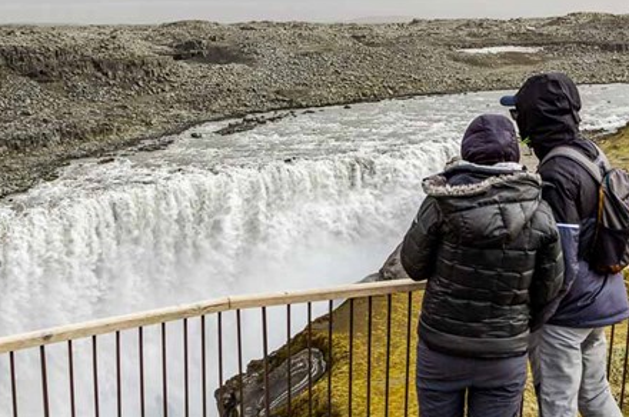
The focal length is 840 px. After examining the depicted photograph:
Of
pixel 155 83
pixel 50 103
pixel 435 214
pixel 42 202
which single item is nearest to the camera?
pixel 435 214

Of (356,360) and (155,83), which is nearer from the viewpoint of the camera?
(356,360)

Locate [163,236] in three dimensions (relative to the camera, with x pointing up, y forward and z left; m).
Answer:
(-0.90, 27.64, 4.96)

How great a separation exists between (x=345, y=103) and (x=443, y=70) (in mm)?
19428

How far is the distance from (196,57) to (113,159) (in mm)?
30553

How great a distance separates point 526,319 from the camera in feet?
14.5

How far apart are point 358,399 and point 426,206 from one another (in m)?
8.71

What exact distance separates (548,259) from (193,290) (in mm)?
24220

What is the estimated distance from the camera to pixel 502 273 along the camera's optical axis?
4230 mm

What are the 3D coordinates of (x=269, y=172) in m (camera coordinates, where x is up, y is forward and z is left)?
(1.33, 30.10, 1.61)

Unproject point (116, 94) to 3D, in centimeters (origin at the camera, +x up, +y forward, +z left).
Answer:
(645, 4720, 1118)

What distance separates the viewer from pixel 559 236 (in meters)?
4.40

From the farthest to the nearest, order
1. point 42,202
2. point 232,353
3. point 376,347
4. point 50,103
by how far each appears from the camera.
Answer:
point 50,103 → point 42,202 → point 232,353 → point 376,347

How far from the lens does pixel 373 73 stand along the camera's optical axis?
63746 mm

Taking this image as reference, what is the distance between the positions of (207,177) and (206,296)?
4.12 metres

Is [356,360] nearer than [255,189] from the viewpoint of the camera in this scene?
Yes

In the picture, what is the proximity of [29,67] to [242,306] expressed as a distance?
4488cm

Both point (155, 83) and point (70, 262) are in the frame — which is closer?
point (70, 262)

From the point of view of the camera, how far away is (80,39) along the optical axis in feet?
186

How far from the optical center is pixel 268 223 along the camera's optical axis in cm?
2962

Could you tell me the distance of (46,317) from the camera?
25193 mm

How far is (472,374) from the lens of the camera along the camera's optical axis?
4.49 metres

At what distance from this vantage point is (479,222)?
4127mm
